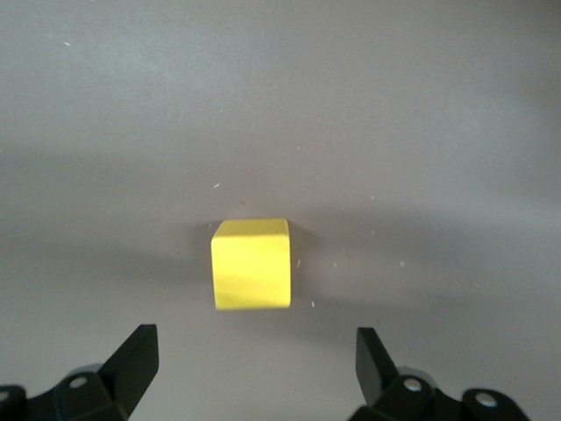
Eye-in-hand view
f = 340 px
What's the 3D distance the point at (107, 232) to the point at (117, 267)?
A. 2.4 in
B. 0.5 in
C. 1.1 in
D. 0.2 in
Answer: C.
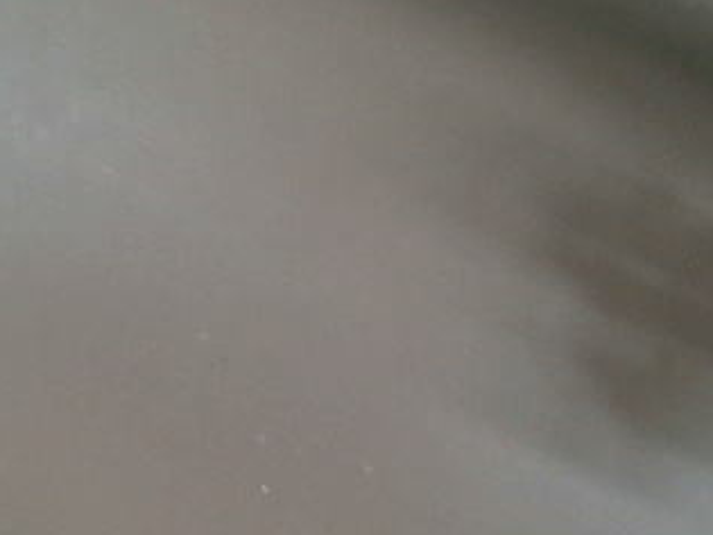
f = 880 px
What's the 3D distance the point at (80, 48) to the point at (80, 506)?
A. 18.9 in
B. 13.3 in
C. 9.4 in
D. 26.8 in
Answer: B.
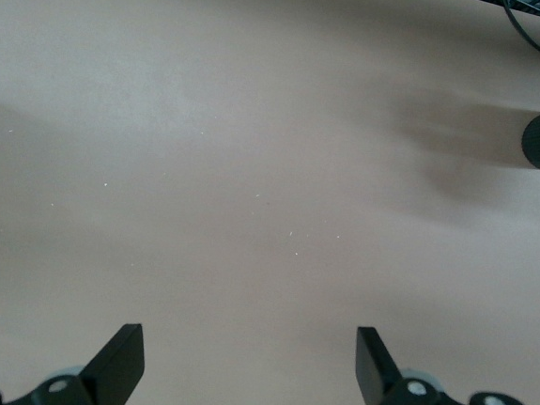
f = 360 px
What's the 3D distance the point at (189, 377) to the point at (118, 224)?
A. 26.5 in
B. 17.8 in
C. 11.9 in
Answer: C.
